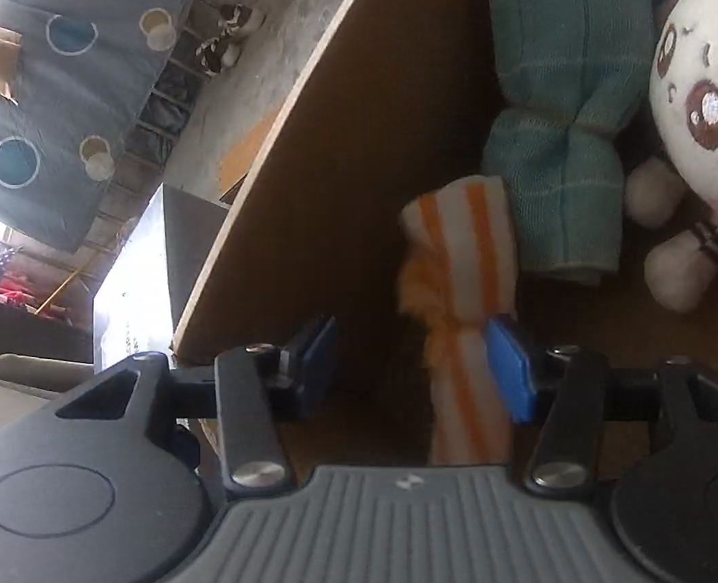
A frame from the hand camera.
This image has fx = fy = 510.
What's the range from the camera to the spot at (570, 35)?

184mm

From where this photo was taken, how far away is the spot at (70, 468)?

60mm

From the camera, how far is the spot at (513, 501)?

60mm

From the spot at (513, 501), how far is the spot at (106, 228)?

2458mm

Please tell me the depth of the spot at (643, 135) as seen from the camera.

199mm

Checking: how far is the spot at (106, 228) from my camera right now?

2185mm

